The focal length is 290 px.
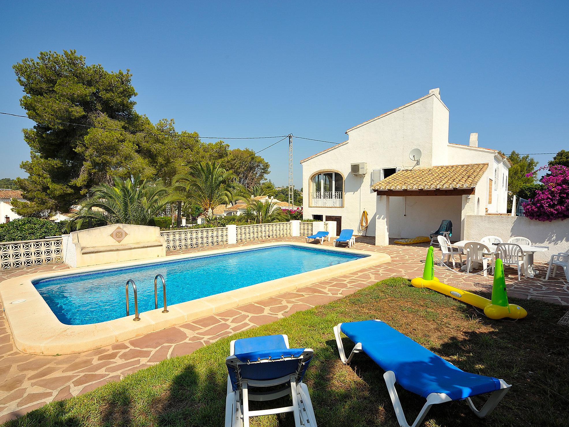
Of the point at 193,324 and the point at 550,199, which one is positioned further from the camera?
the point at 550,199

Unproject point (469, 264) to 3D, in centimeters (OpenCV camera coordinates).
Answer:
(556, 154, 877)

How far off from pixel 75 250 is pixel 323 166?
1497cm

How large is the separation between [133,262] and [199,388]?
28.7ft

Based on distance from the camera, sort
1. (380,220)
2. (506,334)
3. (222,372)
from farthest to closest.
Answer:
(380,220) → (506,334) → (222,372)

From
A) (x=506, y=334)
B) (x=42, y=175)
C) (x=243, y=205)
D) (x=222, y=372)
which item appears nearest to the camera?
(x=222, y=372)

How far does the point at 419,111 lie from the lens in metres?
16.2

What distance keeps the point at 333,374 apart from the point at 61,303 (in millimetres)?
7610

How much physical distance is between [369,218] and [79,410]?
17.2 m

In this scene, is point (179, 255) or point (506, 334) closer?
point (506, 334)

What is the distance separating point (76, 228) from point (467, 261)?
16722mm

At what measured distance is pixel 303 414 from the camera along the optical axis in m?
2.70

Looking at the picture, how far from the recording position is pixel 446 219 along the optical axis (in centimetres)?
1539

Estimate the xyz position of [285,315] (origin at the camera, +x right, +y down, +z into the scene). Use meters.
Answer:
(0.02, 2.03, 5.75)

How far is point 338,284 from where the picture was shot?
7.95 metres

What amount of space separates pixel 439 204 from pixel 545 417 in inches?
601

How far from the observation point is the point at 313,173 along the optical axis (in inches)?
810

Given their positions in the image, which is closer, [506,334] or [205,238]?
[506,334]

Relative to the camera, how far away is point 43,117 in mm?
18099

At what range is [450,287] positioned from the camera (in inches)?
259

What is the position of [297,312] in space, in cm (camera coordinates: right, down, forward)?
(26, 199, 581)

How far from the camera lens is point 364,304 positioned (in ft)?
20.3

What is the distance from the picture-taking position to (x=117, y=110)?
72.6 feet
